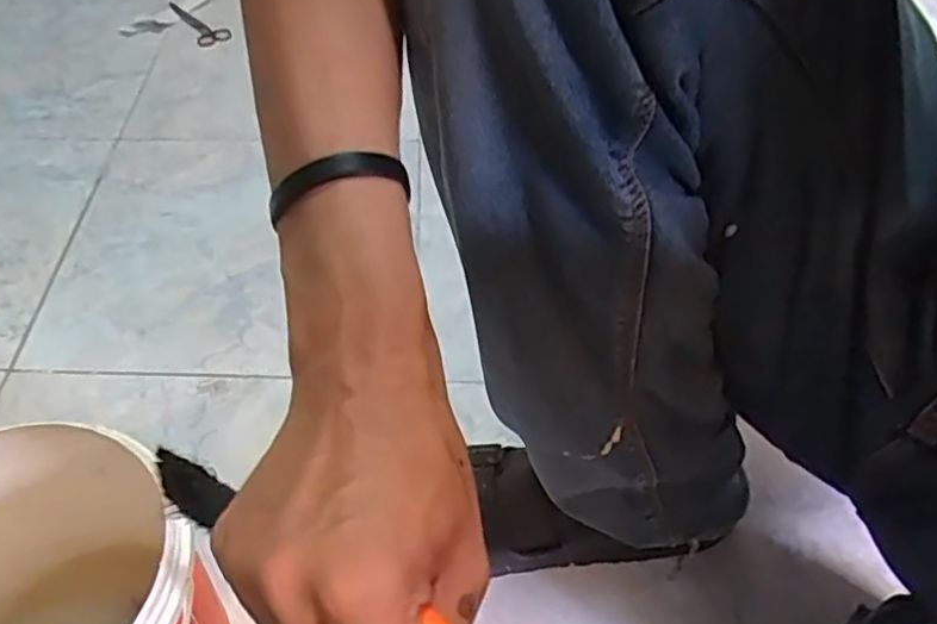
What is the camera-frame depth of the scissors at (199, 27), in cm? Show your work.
Edges: (168, 7), (231, 38)
Physical span parallel to the image plane ≈ 11.5 cm
Span in pixels = √((231 - 168)² + (38 - 7)²) = 70 px
Focal length ≈ 720 px
Distance = focal length · physical span / span in pixels = 720 · 11.5 / 70 = 118.3 cm
